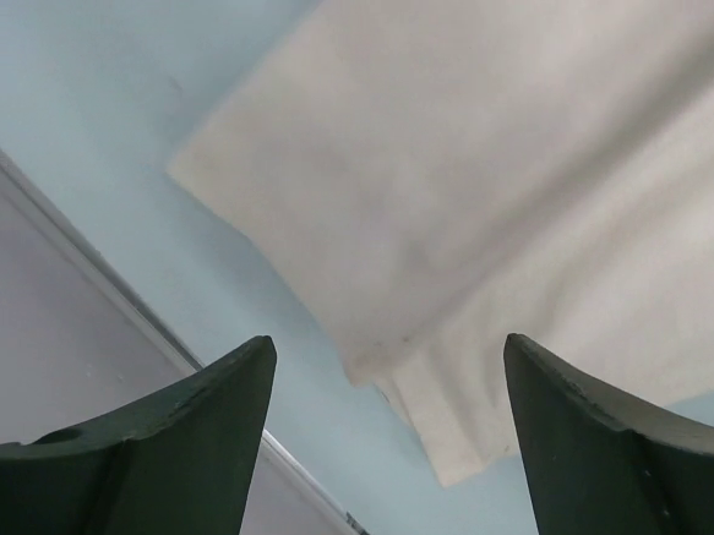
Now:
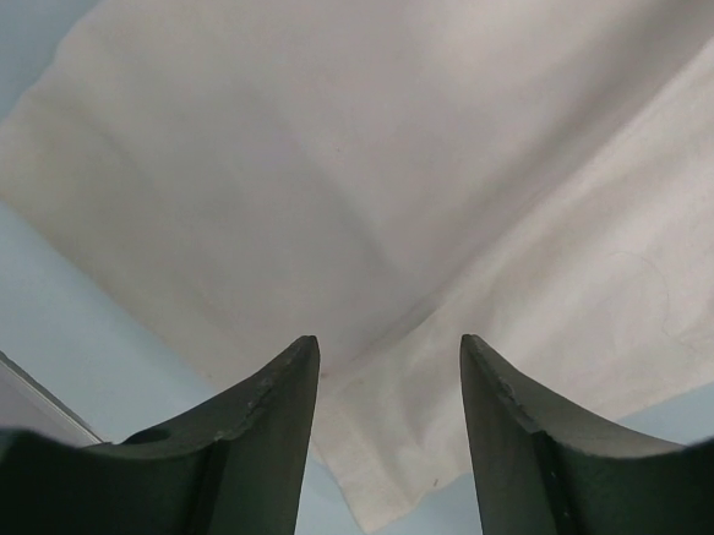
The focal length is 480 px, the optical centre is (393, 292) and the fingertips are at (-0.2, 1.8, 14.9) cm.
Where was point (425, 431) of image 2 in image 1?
[498, 397]
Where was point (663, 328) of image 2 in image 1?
out of view
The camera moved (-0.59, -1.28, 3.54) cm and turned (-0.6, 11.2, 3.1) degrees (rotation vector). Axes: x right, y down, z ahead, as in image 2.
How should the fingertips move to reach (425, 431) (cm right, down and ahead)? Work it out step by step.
Match in image 1: (498, 397)
Lens distortion: small
Corrected for the turn = (498, 397) rotated by (0.6, -11.2, -3.1) degrees = (408, 386)
Shift in y = 386 - 431 = -45 px
Pixels from centre = 386 - 292 = 94 px
Depth = (focal length × move down - pixels from centre × move ahead) / shift = (480 × (-1.28) - 94 × 3.54) / (-45) = (-614.4 - 332.76) / (-45) = -947.16 / (-45) = 21.0 cm
Right of the camera = (x - centre x) × depth / focal length = (425 - 393) × 21.0 / 480 = 1.4 cm
Down from the camera = (y - centre y) × depth / focal length = (431 - 292) × 21.0 / 480 = 6.1 cm
Offset = (right, down, depth) - fingertips = (1.4, 6.1, 21.0) - (-0.2, 1.8, 14.9) = (1.6, 4.3, 6.1) cm
If I closed now, would that point be between the fingertips? no
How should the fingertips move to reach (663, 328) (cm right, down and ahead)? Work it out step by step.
Match in image 1: out of view, so can't triangulate
Estimated depth ≈ 17.6 cm
Right of the camera = (x - centre x) × depth / focal length = (663 - 393) × 17.6 / 480 = 9.9 cm
Down from the camera = (y - centre y) × depth / focal length = (328 - 292) × 17.6 / 480 = 1.3 cm
Offset = (right, down, depth) - fingertips = (9.9, 1.3, 17.6) - (-0.2, 1.8, 14.9) = (10.1, -0.5, 2.7) cm
If I closed now, would that point be between the fingertips? no
